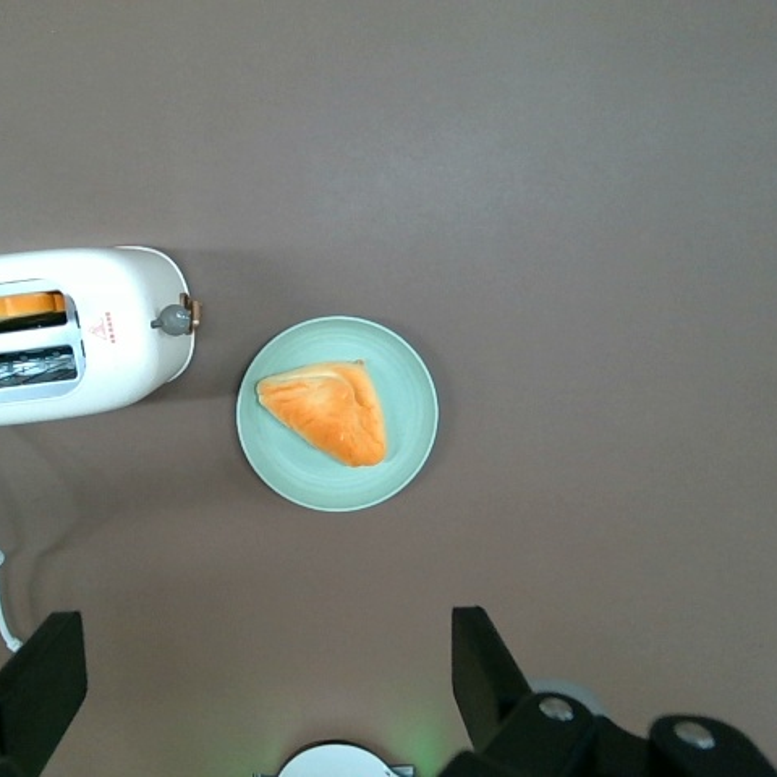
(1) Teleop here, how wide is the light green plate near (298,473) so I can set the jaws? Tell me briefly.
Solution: About 19.9 cm, judging by the image.
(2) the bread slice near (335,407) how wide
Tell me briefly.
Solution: Looks like 9.0 cm.
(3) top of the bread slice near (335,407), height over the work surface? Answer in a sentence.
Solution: Its top is 4.7 cm up.
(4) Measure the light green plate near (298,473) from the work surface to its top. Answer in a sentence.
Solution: It's 1.7 cm tall.
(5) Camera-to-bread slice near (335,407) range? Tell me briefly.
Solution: Approximately 59.1 cm.
